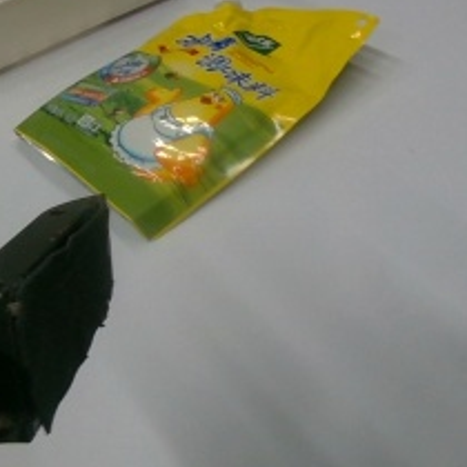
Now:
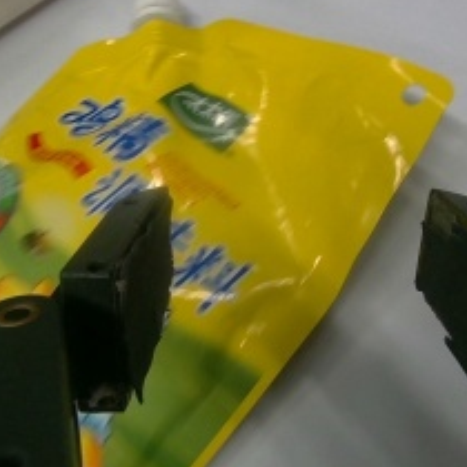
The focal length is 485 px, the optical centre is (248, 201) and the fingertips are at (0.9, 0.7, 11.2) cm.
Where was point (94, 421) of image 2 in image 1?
[206, 130]
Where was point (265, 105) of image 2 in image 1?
[286, 38]
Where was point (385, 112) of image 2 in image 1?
[348, 30]
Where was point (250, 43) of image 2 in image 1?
[278, 15]
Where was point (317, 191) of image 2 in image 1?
[312, 64]
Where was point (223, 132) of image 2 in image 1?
[265, 46]
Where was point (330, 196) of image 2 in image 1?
[318, 65]
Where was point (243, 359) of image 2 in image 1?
[276, 118]
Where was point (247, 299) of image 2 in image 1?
[278, 98]
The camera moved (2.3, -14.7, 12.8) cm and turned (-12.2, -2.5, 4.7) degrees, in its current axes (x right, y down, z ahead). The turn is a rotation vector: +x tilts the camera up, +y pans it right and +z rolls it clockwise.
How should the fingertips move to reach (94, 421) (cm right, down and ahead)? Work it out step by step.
In image 1: (206, 130)
Lens distortion: small
Corrected for the turn = (206, 130) rotated by (12.2, 2.5, -4.7) degrees = (215, 23)
Parallax in y = 23 - 421 = -398 px
Pixels from centre = 23 - 201 = -178 px
Depth = (focal length * move down - pixels from centre * move ahead) / parallax = (485 * (-14.7) - (-178) * 12.8) / (-398) = (-7129.5 - (-2278.4)) / (-398) = -4851.1 / (-398) = 12.2 cm
Right of the camera = (x - centre x) * depth / focal length = (94 - 248) * 12.2 / 485 = -3.9 cm
Down from the camera = (y - centre y) * depth / focal length = (421 - 201) * 12.2 / 485 = 5.5 cm
From the fingertips = (right, down, depth) - fingertips = (-3.9, 5.5, 12.2) - (0.9, 0.7, 11.2) = (-4.8, 4.8, 1.0) cm
Between the fingers? no
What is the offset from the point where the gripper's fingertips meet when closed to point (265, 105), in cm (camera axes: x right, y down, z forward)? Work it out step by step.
In image 1: (286, 38)
Lens distortion: small
Corrected for the turn = (286, 38) rotated by (12.2, 2.5, -4.7) degrees = (293, -93)
Parallax in y = -93 - 105 = -198 px
Pixels from centre = -93 - 201 = -294 px
Depth = (focal length * move down - pixels from centre * move ahead) / parallax = (485 * (-14.7) - (-294) * 12.8) / (-198) = (-7129.5 - (-3763.2)) / (-198) = -3366.3 / (-198) = 17.0 cm
Right of the camera = (x - centre x) * depth / focal length = (265 - 248) * 17.0 / 485 = 0.6 cm
Down from the camera = (y - centre y) * depth / focal length = (105 - 201) * 17.0 / 485 = -3.4 cm
From the fingertips = (right, down, depth) - fingertips = (0.6, -3.4, 17.0) - (0.9, 0.7, 11.2) = (-0.3, -4.1, 5.8) cm
Between the fingers? no
